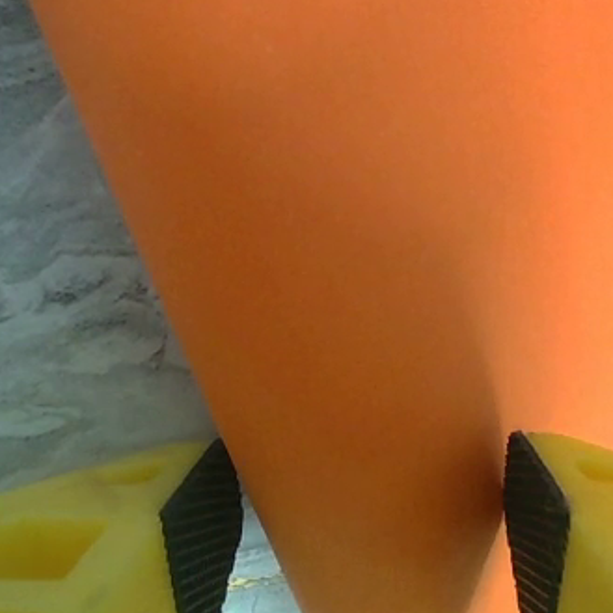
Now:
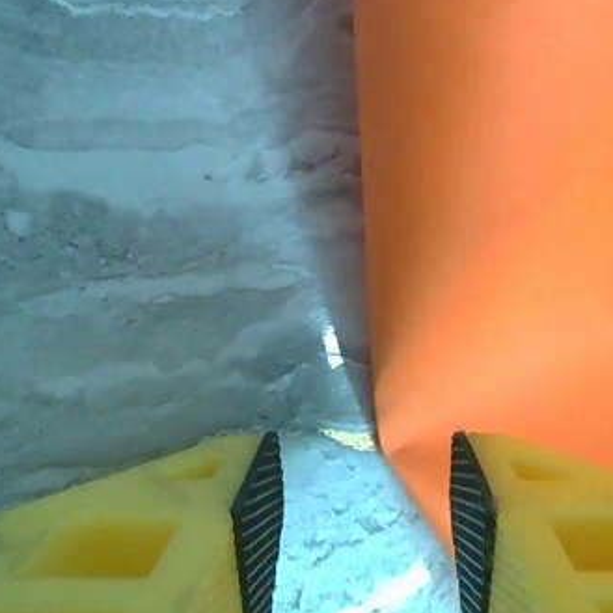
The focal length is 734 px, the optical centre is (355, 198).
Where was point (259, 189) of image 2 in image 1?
[3, 328]
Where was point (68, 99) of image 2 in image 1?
out of view
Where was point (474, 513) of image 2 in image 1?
on the gripper
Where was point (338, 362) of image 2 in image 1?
hidden
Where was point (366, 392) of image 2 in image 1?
hidden
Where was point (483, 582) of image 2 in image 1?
on the gripper
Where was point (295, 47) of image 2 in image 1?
[33, 164]
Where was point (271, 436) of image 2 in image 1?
on the gripper
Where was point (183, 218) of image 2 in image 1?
out of view
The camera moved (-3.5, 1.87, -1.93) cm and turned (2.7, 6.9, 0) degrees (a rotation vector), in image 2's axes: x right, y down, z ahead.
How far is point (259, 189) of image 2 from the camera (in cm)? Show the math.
Same point in image 1: (3, 328)
Lens distortion: small
Corrected for the turn = (3, 328) rotated by (-2.7, -6.9, 0) degrees = (-117, 374)
Disparity in x = -117 - 259 = -376 px
Pixels from centre = -117 - 355 = -472 px
Depth = (focal length · move right - pixels from centre · move ahead) / disparity = (734 · (-3.5) - (-472) · (-1.93)) / (-376) = (-2569 - 910.96) / (-376) = -3479.96 / (-376) = 9.3 cm
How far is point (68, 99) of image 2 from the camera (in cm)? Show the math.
Same point in image 1: out of view, so can't triangulate
Estimated depth ≈ 7.8 cm
